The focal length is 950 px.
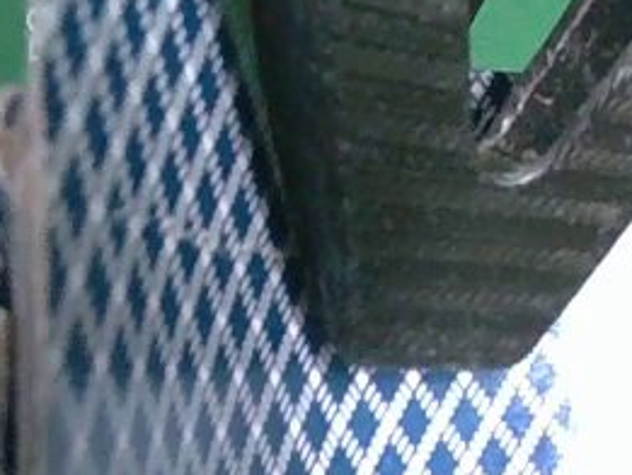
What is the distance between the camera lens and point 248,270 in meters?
0.062

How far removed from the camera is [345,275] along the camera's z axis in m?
0.062

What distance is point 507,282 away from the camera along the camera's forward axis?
6.6 cm

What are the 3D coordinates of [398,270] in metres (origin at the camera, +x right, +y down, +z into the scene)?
(0.006, 0.002, 0.063)

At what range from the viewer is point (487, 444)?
0.226ft

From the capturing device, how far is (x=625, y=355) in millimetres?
72

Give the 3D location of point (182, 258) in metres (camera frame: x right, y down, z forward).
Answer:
(-0.008, 0.001, 0.059)

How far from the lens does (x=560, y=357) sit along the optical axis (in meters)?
0.071

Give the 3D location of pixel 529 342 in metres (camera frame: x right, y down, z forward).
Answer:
(0.016, 0.008, 0.069)

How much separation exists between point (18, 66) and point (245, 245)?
0.270m

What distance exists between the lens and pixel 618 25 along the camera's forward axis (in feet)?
0.197

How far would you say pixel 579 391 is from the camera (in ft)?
0.232

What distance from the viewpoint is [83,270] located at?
0.055m
